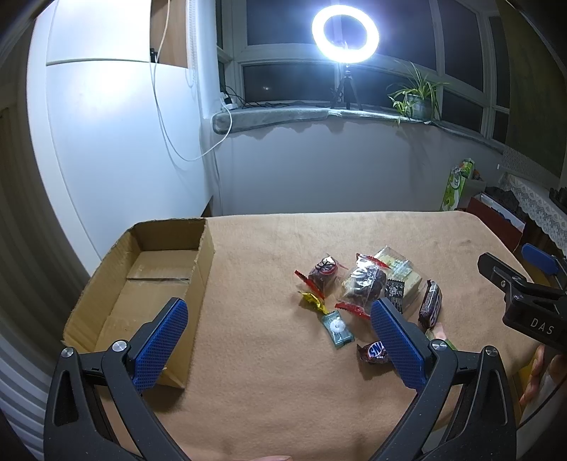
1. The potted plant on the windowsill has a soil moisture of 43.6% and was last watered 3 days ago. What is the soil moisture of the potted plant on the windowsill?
The potted plant's soil moisture is 43.6%.
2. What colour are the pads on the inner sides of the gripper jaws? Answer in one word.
Blue
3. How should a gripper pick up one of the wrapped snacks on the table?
Grip it gently around the middle so the wrapper doesn't tear and the contents aren't crushed.
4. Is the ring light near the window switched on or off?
The ring light is switched on.
5. Depth estimate for the white cabinet @ (117, 148), please. Use centimeters.
29 centimetres, roughly.
6. How much extra depth does the open cardboard box @ (148, 279) have over the dark cake pack @ (363, 282) in centimeters?
Around 8 centimetres, I think.
